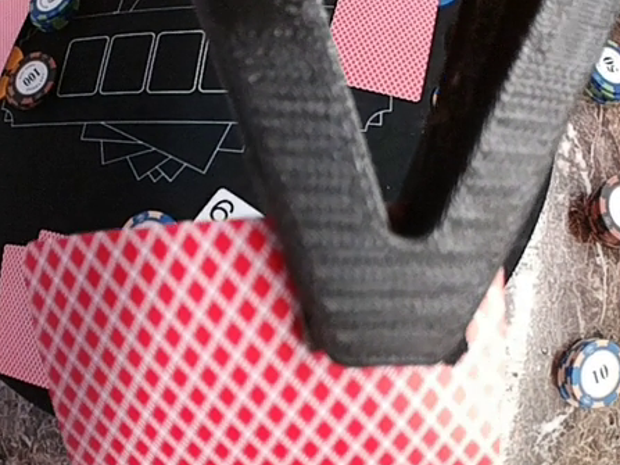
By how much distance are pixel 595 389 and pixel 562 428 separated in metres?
0.03

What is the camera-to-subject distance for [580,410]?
244 millimetres

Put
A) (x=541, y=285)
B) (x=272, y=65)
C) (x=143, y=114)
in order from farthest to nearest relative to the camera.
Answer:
(x=143, y=114) > (x=541, y=285) > (x=272, y=65)

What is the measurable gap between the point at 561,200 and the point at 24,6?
0.41 meters

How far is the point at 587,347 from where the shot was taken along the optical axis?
234mm

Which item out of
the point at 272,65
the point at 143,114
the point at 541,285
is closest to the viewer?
the point at 272,65

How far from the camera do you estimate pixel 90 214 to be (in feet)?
0.90

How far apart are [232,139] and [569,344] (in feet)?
0.77

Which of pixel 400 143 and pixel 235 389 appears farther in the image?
pixel 400 143

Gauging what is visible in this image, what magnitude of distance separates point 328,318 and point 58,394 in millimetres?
40

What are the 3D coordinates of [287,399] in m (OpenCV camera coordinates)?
(-0.003, 0.020, 0.055)

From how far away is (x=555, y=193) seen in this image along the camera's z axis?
263 mm

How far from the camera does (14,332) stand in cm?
26.5

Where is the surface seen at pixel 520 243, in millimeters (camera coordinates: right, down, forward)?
(123, 5, 259)

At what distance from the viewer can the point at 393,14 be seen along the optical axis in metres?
0.28

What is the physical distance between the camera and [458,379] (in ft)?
0.18

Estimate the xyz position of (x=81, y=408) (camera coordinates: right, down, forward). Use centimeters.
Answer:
(-3.2, 2.4, 5.7)

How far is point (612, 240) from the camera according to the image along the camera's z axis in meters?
0.24

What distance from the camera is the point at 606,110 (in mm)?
268

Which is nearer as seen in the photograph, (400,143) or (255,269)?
(255,269)

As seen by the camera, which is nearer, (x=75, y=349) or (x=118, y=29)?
(x=75, y=349)

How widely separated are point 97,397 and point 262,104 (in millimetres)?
44

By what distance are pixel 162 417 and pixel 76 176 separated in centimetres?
26.5
